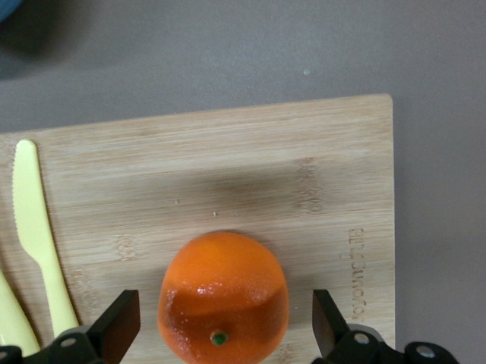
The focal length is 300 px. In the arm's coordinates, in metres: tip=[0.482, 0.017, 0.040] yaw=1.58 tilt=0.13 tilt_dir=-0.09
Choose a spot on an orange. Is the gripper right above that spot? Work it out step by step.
Orange: at (223, 297)
Spot straight below the gripper: (226, 296)
Offset right in the image: about 0.000 m
Offset up in the image: about 0.010 m
Image right, in the arm's axes = (cos(yaw), sin(yaw)) = (cos(1.58), sin(1.58)) = (-0.009, 1.000)
Image up, in the arm's axes = (-sin(yaw), cos(yaw)) = (-1.000, -0.009)
Move = offset right * image right + offset up * image up = 0.000 * (-0.009, 1.000) + 0.010 * (-1.000, -0.009) = (-0.010, 0.000) m
Goal = tip + move = (0.482, 0.017) + (-0.010, 0.000) = (0.472, 0.017) m
Length of the move = sqrt((-0.010)^2 + 0.000^2) = 0.010 m
Lined up (within 0.02 m)? 0.010 < 0.02, so yes
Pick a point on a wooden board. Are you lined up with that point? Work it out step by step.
Wooden board: at (228, 174)
Spot straight below the gripper: (226, 296)
Offset right in the image: about 0.001 m
Offset up in the image: about 0.063 m
Image right, in the arm's axes = (cos(yaw), sin(yaw)) = (cos(1.58), sin(1.58)) = (-0.009, 1.000)
Image up, in the arm's axes = (-sin(yaw), cos(yaw)) = (-1.000, -0.009)
Move = offset right * image right + offset up * image up = 0.001 * (-0.009, 1.000) + 0.063 * (-1.000, -0.009) = (-0.063, 0.000) m
Goal = tip + move = (0.482, 0.017) + (-0.063, 0.000) = (0.419, 0.017) m
Length of the move = sqrt((-0.063)^2 + 0.000^2) = 0.063 m
Lined up (within 0.02 m)? 0.063 >= 0.02, so no
